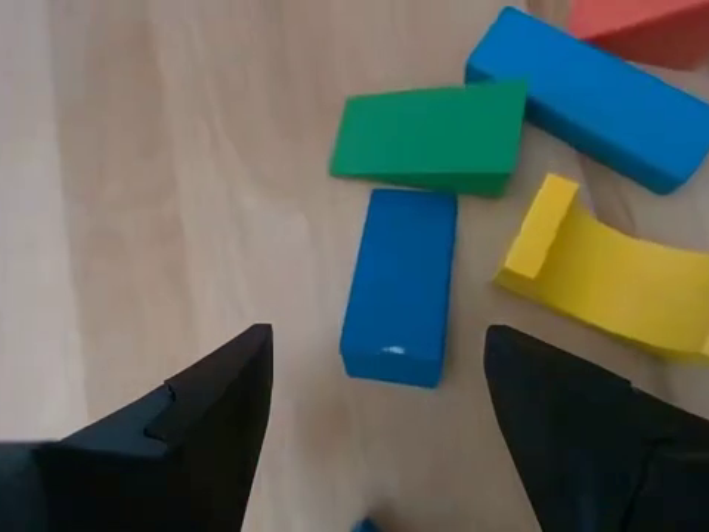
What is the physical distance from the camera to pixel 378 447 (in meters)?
0.154

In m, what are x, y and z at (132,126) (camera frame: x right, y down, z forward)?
(-0.088, -0.055, 0.186)

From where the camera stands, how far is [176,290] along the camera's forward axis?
6.78 inches

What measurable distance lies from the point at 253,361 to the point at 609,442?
0.186ft

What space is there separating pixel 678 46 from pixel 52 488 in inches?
7.41

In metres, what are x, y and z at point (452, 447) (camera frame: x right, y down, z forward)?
(0.031, 0.057, 0.151)

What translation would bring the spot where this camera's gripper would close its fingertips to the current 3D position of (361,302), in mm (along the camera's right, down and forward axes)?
(-4, -9, 36)

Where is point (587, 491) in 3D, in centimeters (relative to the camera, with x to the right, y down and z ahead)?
(3.4, 3.3, 7.1)

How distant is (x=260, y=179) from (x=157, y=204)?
42 mm

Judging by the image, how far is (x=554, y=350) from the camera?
91mm

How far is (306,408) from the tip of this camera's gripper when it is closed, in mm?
61

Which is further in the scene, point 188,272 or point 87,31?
point 87,31

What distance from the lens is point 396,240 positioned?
0.506 feet

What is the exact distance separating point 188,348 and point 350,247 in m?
0.068

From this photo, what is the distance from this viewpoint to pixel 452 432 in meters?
0.152

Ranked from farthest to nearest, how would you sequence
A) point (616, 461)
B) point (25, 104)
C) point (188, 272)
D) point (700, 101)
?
point (25, 104) → point (188, 272) → point (700, 101) → point (616, 461)

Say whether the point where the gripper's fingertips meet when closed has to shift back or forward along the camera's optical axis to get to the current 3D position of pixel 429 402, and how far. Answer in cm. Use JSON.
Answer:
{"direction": "forward", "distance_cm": 4.4}

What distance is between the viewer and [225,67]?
0.606 feet

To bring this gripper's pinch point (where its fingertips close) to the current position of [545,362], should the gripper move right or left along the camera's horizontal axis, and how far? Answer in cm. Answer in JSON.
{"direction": "right", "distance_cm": 2.8}

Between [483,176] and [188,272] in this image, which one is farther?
[188,272]

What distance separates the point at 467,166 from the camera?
0.470ft

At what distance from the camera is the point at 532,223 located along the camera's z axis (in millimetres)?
130

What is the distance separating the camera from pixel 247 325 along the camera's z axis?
16.7 cm

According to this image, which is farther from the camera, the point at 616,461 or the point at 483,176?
the point at 483,176

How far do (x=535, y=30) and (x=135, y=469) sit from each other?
0.536 feet

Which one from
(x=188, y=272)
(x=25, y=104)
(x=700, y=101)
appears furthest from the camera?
(x=25, y=104)

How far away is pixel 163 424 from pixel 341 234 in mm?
112
